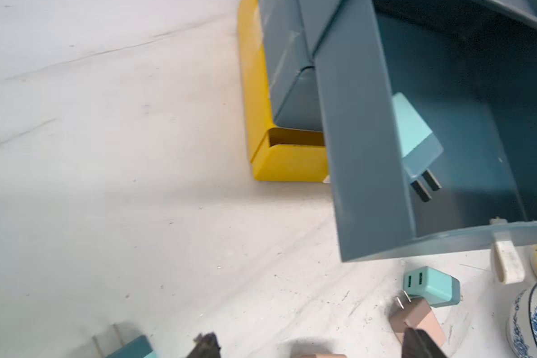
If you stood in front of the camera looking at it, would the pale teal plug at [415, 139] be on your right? no
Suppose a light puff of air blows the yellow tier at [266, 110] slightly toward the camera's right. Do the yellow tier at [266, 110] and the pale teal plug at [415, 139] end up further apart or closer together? closer together
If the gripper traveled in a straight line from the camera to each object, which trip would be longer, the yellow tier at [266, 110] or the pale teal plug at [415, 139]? the yellow tier
